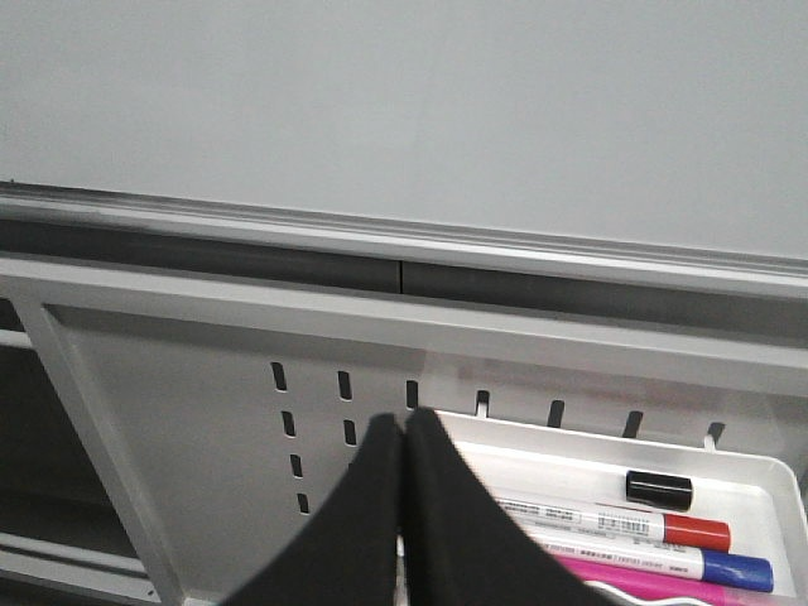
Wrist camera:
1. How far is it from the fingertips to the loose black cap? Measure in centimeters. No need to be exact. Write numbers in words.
twenty-six centimetres
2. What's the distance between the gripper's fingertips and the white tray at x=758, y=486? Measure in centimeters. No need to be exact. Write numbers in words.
twenty-eight centimetres
